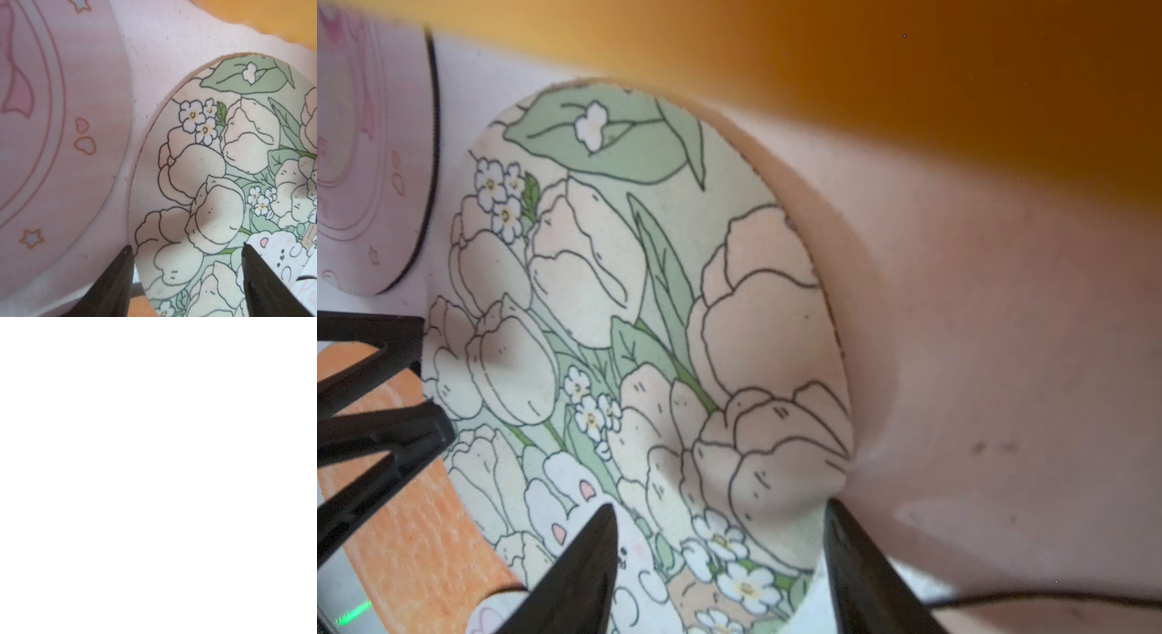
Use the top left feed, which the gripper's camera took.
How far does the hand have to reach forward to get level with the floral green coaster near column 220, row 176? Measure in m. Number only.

0.034

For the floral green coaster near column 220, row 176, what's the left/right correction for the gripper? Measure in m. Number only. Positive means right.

+0.023

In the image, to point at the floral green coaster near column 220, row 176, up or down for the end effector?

up

